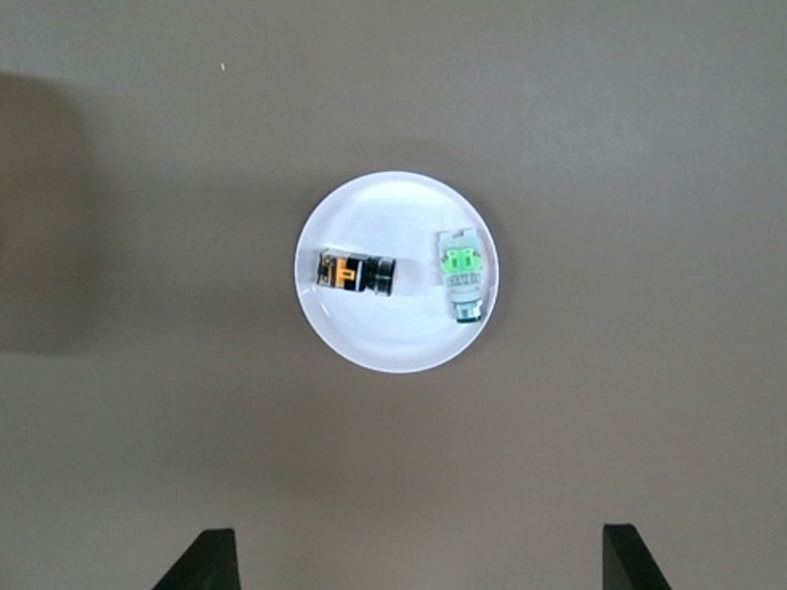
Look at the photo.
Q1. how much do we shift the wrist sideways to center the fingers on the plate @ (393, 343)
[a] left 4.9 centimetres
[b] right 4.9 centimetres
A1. [a]

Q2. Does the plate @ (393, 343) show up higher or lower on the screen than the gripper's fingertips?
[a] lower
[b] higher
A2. [b]

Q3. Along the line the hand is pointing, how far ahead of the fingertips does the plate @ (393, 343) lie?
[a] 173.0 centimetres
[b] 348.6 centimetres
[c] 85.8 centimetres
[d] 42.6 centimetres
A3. [d]

